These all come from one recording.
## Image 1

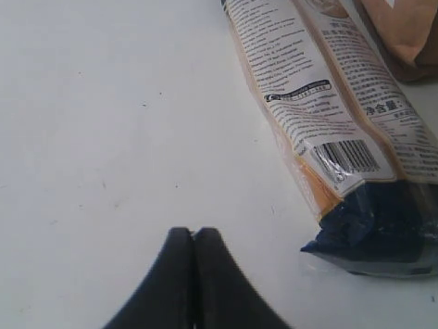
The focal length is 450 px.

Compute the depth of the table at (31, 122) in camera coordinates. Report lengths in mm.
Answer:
The camera's distance to the table at (31, 122) comes out to 308mm.
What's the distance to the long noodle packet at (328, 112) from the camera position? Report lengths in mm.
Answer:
The camera is separated from the long noodle packet at (328, 112) by 259mm.
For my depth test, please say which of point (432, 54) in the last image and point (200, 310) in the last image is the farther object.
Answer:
Of the pair point (432, 54) in the last image and point (200, 310) in the last image, the one farther out is point (432, 54) in the last image.
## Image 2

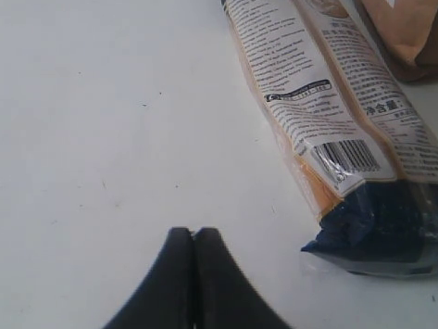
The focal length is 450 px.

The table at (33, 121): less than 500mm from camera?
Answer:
yes
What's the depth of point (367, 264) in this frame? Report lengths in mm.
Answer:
Point (367, 264) sits 223mm from the camera.
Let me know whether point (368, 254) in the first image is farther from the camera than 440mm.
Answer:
no
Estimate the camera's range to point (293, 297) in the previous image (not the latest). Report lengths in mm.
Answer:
Looking through the camera, point (293, 297) in the previous image (not the latest) is about 234mm away.
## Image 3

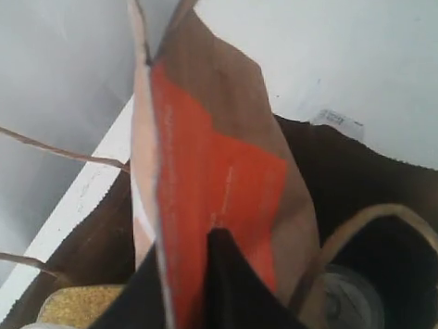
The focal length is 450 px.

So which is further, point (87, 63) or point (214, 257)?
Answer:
Of the pair point (87, 63) and point (214, 257), the one farther out is point (87, 63).
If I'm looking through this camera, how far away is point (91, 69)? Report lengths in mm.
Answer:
Measured from the camera, point (91, 69) is 715mm away.
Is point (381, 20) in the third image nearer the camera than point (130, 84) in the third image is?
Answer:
yes
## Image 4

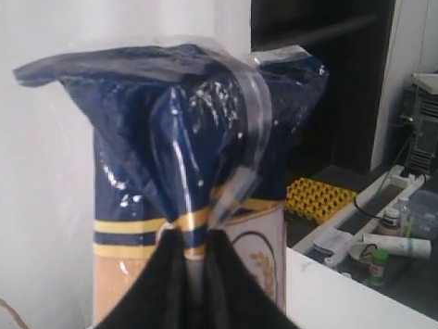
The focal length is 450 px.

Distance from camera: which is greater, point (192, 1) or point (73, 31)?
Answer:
Comparing how far point (192, 1) and point (73, 31) are from the camera, the farther is point (192, 1).
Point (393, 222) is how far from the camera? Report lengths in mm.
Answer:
The distance from the camera to point (393, 222) is 2185mm.
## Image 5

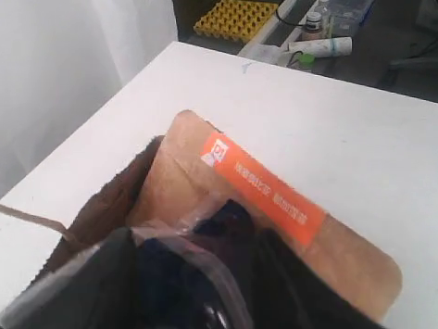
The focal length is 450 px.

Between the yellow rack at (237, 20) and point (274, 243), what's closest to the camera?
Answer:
From the camera's viewpoint, the closer of the yellow rack at (237, 20) and point (274, 243) is point (274, 243).
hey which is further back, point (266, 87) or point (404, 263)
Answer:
When point (266, 87) and point (404, 263) are compared by camera distance, the farther is point (266, 87).
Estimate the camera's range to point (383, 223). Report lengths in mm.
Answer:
Point (383, 223) has a depth from the camera of 514mm.
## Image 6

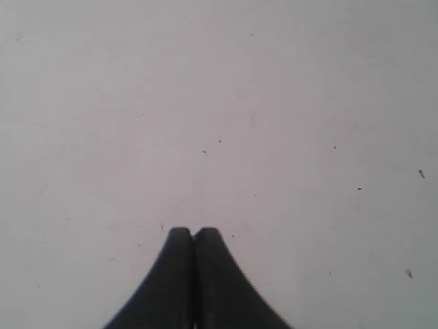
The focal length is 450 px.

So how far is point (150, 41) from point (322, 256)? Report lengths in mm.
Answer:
Measured point to point, point (150, 41) and point (322, 256) are 269mm apart.
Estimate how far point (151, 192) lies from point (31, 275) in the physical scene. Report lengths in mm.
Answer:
Between point (31, 275) and point (151, 192), the distance is 88mm.
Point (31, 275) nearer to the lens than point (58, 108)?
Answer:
yes
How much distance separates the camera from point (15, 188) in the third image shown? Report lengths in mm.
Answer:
The distance from the camera to point (15, 188) in the third image shown is 655mm.
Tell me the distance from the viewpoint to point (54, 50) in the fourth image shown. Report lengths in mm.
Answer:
The distance between the lens and point (54, 50) in the fourth image shown is 586mm.
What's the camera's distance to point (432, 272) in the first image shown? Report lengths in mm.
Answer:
In camera coordinates, point (432, 272) in the first image shown has a depth of 229mm.
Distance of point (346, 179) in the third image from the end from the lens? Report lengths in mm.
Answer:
From where the picture was taken, point (346, 179) in the third image from the end is about 2777mm away.
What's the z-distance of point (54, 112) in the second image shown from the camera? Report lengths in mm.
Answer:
The camera is separated from point (54, 112) in the second image shown by 312mm.
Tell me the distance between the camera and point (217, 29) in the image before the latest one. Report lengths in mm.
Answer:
The z-distance from the camera to point (217, 29) in the image before the latest one is 2322mm.
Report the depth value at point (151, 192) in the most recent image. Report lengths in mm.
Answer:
Measured from the camera, point (151, 192) in the most recent image is 302mm away.
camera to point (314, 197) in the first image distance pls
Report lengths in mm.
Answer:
The camera sees point (314, 197) in the first image at a depth of 247mm.
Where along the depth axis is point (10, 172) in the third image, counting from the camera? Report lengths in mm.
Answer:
The distance from the camera to point (10, 172) in the third image is 642mm.
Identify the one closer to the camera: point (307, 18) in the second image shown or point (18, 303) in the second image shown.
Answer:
Comparing how far point (307, 18) in the second image shown and point (18, 303) in the second image shown are from the camera, the nearer is point (18, 303) in the second image shown.
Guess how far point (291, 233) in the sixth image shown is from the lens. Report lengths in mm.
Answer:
Relative to the camera, point (291, 233) in the sixth image shown sits at a depth of 275mm.
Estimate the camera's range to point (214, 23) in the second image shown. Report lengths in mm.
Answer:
Point (214, 23) in the second image shown lies at roughly 354mm from the camera.
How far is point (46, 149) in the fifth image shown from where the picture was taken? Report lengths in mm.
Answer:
Measured from the camera, point (46, 149) in the fifth image shown is 722mm away.
